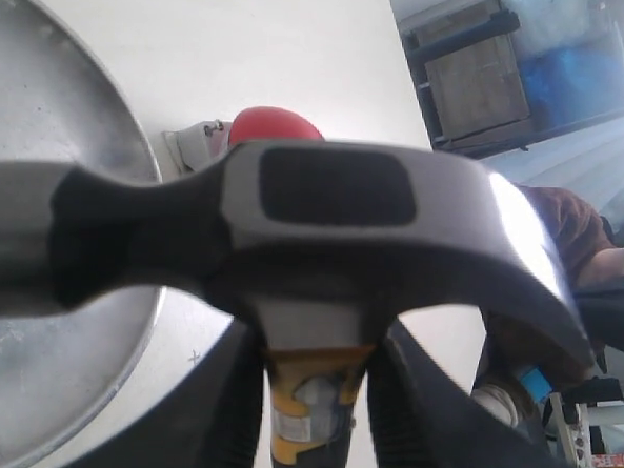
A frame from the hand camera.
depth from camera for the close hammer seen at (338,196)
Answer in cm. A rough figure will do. 6 cm
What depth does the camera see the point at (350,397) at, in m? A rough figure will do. 0.11 m
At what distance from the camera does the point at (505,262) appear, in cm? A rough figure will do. 6 cm
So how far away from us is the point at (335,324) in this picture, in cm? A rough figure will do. 8 cm
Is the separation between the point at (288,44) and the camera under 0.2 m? no
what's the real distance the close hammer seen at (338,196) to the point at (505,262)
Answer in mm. 22 mm
